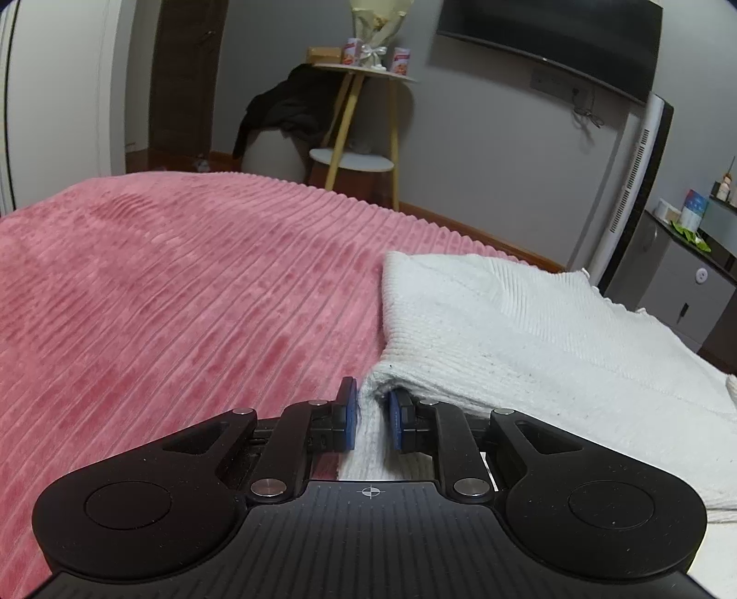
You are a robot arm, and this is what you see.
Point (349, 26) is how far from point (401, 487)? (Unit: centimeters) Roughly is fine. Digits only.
197
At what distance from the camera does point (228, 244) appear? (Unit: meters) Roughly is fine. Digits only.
0.25
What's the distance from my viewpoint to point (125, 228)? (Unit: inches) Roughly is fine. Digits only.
10
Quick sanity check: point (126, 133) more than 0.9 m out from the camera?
yes
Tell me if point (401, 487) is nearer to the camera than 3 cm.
no
